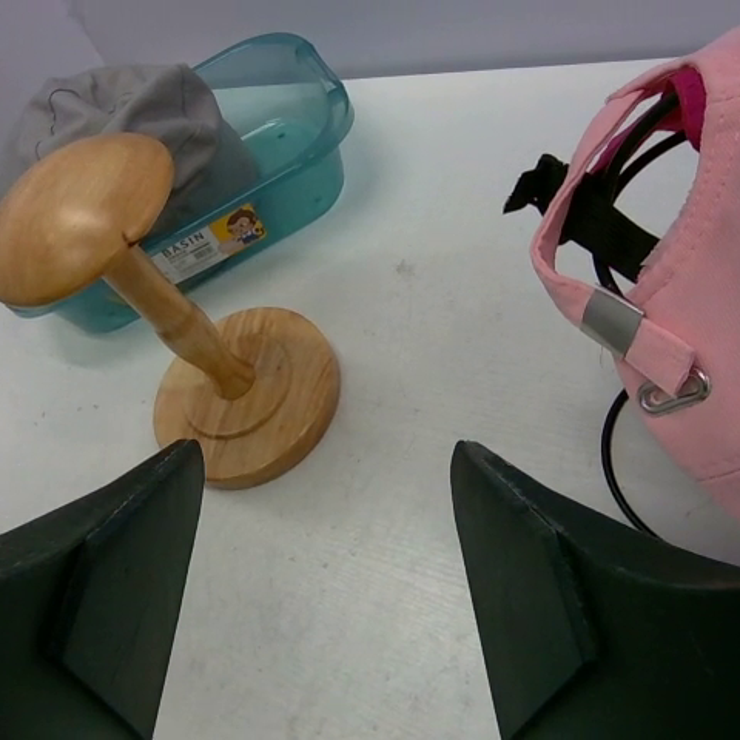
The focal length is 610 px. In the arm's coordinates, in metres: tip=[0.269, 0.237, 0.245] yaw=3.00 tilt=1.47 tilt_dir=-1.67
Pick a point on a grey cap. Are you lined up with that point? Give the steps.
Grey cap: at (167, 104)
Going straight down, the gripper lands at: (486, 629)
Error right in the picture: about -0.173 m
Error up in the picture: about 0.381 m
Picture right, in the arm's axes = (cos(yaw), sin(yaw)) = (cos(3.00), sin(3.00)) = (-0.990, 0.141)
Picture up, in the arm's axes = (-sin(yaw), cos(yaw)) = (-0.141, -0.990)
Move = error right * picture right + error up * picture up = -0.173 * (-0.990, 0.141) + 0.381 * (-0.141, -0.990) = (0.118, -0.402) m
New position = tip + move = (0.269, 0.237) + (0.118, -0.402) = (0.387, -0.165) m
Length of the move = sqrt(0.118^2 + (-0.402)^2) = 0.419 m
Lined up (within 0.02 m)? 0.419 >= 0.02, so no
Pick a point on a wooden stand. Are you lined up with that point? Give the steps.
Wooden stand: at (248, 389)
Going straight down, the gripper lands at: (486, 629)
Error right in the picture: about -0.146 m
Error up in the picture: about 0.176 m
Picture right, in the arm's axes = (cos(yaw), sin(yaw)) = (cos(3.00), sin(3.00)) = (-0.990, 0.141)
Picture up, in the arm's axes = (-sin(yaw), cos(yaw)) = (-0.141, -0.990)
Move = error right * picture right + error up * picture up = -0.146 * (-0.990, 0.141) + 0.176 * (-0.141, -0.990) = (0.120, -0.195) m
New position = tip + move = (0.269, 0.237) + (0.120, -0.195) = (0.389, 0.042) m
Length of the move = sqrt(0.120^2 + (-0.195)^2) = 0.229 m
Lined up (within 0.02 m)? 0.229 >= 0.02, so no
